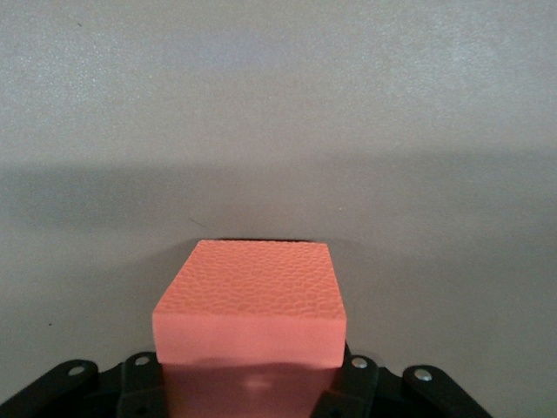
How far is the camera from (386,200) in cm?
16.4

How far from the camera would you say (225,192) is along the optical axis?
16.1cm

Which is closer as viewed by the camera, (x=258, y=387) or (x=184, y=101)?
(x=258, y=387)

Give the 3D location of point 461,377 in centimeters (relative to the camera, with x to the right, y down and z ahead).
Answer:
(10.4, 9.5, 19.2)

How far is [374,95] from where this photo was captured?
151 millimetres

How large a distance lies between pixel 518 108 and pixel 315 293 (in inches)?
5.06

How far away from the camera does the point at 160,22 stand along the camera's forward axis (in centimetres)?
14.1

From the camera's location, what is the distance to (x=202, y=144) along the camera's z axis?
0.155 metres

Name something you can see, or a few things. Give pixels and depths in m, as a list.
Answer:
- orange block (252,305): 0.108 m

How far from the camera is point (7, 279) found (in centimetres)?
17.1

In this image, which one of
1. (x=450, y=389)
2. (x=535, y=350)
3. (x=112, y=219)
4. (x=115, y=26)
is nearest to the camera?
(x=450, y=389)

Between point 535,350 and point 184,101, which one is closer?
point 184,101

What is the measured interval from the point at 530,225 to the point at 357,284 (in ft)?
0.301

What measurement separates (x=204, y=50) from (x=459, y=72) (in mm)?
113

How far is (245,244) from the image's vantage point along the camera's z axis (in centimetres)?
15.8

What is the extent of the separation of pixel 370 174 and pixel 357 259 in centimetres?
4.3

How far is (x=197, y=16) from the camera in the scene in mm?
141

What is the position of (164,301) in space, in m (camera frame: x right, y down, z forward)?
(-0.038, 0.029, 0.109)
